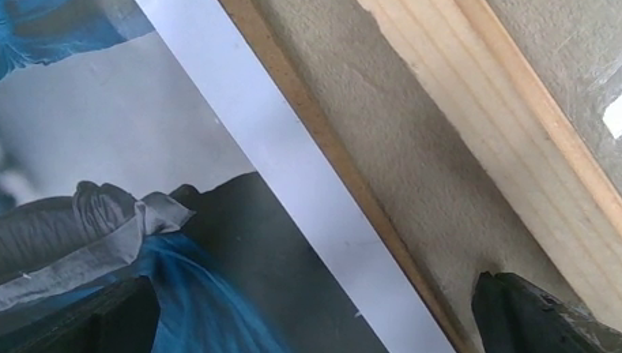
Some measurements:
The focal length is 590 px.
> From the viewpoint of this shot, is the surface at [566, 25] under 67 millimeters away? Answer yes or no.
No
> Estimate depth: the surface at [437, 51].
125 millimeters
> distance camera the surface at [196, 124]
140 millimeters
